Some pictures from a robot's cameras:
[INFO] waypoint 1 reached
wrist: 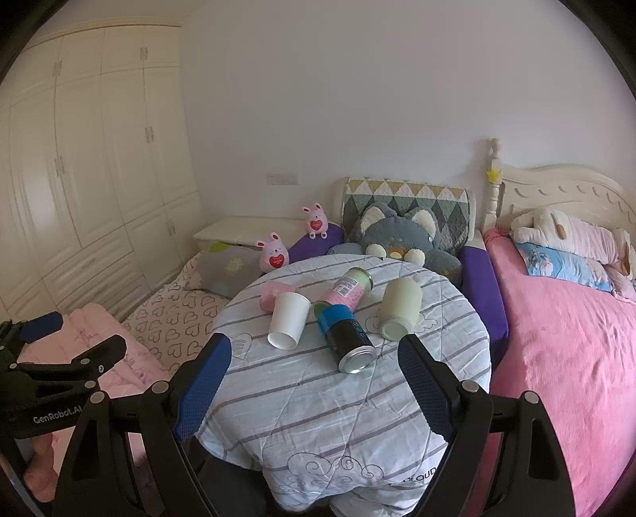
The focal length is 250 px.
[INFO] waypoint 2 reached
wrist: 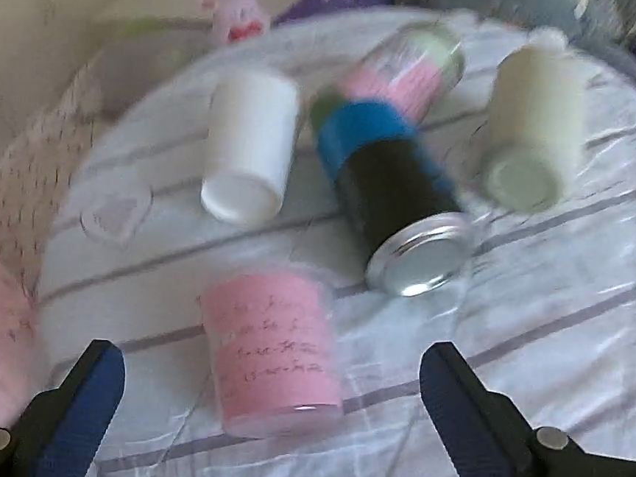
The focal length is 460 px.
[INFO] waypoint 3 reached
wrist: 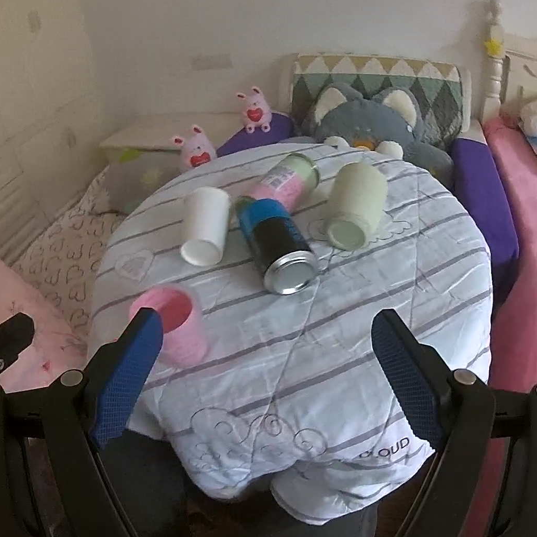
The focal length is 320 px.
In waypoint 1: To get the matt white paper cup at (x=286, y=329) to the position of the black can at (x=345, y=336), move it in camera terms 0.10m right, 0.00m down and 0.03m back.
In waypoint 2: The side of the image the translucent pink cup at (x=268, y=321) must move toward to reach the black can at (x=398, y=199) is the right.
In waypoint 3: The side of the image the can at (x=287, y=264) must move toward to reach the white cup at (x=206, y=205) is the left.
